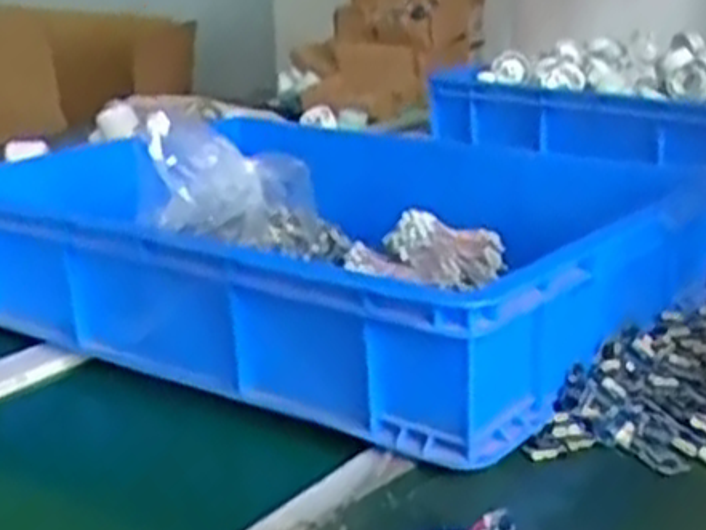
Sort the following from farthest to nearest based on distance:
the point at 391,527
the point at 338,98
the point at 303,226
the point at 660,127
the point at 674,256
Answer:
the point at 338,98 > the point at 660,127 > the point at 303,226 > the point at 674,256 > the point at 391,527

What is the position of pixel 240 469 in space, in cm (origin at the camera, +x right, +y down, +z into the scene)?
(-9.3, 17.0, 92.3)

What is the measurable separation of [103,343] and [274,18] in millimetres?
2077

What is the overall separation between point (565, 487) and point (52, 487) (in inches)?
19.94

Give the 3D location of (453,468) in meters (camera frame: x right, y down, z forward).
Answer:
(0.063, 0.128, 0.691)

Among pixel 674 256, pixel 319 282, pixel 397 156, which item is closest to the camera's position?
pixel 319 282

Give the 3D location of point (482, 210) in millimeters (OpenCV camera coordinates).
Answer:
(133, -56, 1127)

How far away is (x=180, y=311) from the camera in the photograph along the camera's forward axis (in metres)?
0.83

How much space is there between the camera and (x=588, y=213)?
105.5 centimetres

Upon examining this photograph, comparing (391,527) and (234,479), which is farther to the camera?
(234,479)

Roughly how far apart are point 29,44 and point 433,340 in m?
1.91

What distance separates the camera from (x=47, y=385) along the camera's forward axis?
3.120 feet

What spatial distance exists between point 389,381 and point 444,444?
0.05m

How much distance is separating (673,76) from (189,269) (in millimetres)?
1075

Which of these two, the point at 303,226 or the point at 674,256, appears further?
the point at 303,226

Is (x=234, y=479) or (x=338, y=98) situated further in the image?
(x=338, y=98)

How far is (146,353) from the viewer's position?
0.87 metres

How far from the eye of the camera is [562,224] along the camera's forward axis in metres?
1.08

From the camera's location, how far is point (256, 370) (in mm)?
798

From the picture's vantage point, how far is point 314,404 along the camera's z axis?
0.77 metres

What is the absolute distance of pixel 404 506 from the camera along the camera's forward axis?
0.67 m

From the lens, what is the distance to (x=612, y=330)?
83.8 centimetres

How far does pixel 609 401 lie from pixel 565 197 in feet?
1.10
